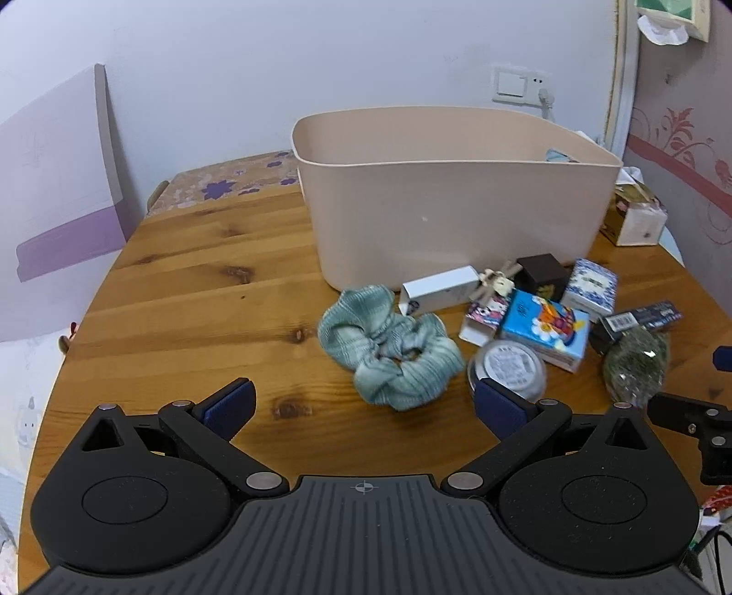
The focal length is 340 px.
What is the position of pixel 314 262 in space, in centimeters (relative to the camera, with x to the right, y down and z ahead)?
(-4.9, -3.6, 32.8)

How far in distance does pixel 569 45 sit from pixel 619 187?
53.8cm

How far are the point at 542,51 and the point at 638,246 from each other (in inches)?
21.04

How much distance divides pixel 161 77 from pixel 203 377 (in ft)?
1.95

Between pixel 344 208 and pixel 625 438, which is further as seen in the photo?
pixel 344 208

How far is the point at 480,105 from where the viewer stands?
0.62m

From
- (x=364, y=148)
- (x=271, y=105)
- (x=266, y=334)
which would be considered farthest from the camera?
(x=271, y=105)

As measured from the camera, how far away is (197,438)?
0.07 m

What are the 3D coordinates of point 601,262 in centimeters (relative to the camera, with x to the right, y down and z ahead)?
(26.4, -4.2, 31.3)

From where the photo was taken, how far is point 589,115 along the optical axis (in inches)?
25.84

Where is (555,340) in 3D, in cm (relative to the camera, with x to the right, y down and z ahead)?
(13.3, 2.8, 21.1)

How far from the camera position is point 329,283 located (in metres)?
0.28

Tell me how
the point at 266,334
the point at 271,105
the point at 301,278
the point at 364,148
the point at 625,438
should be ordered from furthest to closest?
the point at 271,105 → the point at 364,148 → the point at 301,278 → the point at 266,334 → the point at 625,438

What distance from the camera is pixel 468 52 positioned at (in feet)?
1.77

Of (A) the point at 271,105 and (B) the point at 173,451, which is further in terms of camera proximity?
(A) the point at 271,105

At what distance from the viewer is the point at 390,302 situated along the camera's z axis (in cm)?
22.2

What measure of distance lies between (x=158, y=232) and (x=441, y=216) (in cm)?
38.4

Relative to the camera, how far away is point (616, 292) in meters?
0.28

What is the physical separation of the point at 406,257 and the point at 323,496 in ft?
0.68

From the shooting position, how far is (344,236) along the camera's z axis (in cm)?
23.4

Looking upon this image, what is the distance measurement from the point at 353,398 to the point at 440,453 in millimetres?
66

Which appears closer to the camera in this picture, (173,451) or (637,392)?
(173,451)

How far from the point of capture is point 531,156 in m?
0.38
